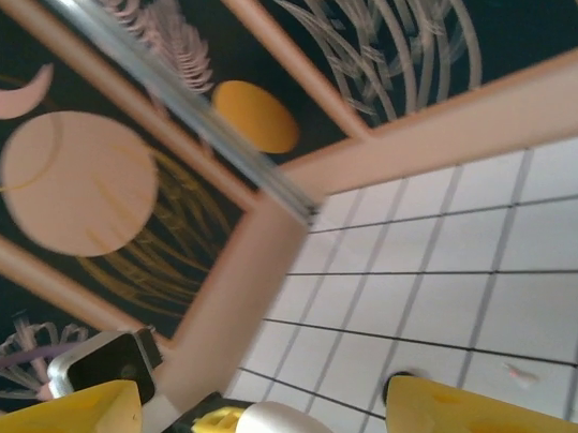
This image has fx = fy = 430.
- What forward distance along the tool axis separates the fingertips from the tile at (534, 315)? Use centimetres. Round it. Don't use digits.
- Twenty-nine centimetres
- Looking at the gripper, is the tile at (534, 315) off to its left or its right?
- Right
